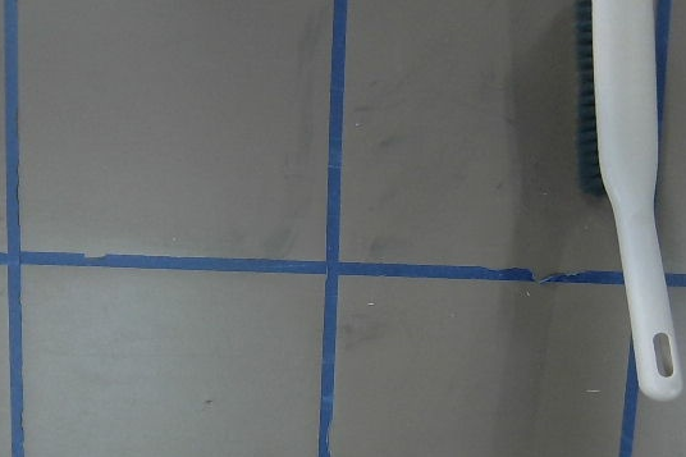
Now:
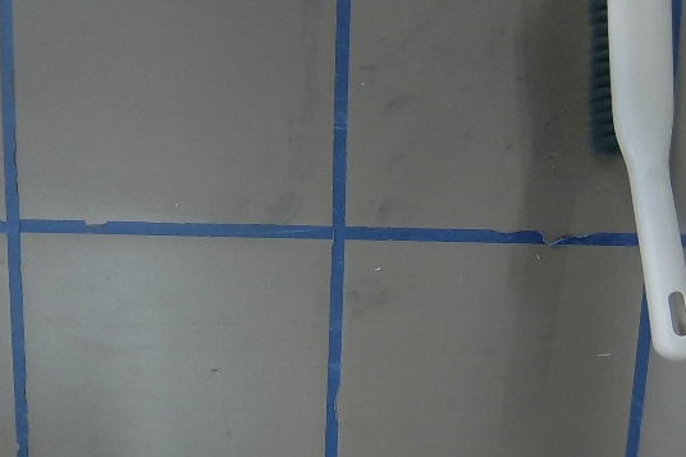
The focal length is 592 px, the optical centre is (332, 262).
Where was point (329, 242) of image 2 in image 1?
[323, 277]
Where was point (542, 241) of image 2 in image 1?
[531, 278]
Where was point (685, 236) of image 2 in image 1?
[671, 275]
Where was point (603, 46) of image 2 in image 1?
[590, 91]
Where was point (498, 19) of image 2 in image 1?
[488, 64]
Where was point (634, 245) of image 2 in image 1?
[621, 284]
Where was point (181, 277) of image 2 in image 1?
[177, 309]
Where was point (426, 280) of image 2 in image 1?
[418, 316]
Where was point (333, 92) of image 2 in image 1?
[328, 132]
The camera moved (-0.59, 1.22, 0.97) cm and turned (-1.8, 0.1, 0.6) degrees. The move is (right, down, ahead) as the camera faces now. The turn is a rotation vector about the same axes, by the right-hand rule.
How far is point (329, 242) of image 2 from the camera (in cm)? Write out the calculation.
Match in image 1: (323, 277)
Lens distortion: small
Corrected for the turn = (323, 277) rotated by (1.8, -0.1, -0.6) degrees = (322, 258)
Disparity in y = 258 - 242 = 16 px
Pixels from centre = 258 - 262 = -4 px
Depth = (focal length * move down - pixels from centre * move ahead) / disparity = (592 * 1.22 - (-4) * 0.97) / 16 = (722.24 - (-3.88)) / 16 = 726.12 / 16 = 45.4 cm
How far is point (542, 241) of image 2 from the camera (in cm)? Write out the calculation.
Match in image 1: (531, 278)
Lens distortion: small
Corrected for the turn = (531, 278) rotated by (1.8, -0.1, -0.6) degrees = (530, 257)
Disparity in y = 257 - 241 = 16 px
Pixels from centre = 257 - 262 = -5 px
Depth = (focal length * move down - pixels from centre * move ahead) / disparity = (592 * 1.22 - (-5) * 0.97) / 16 = (722.24 - (-4.85)) / 16 = 727.09 / 16 = 45.4 cm
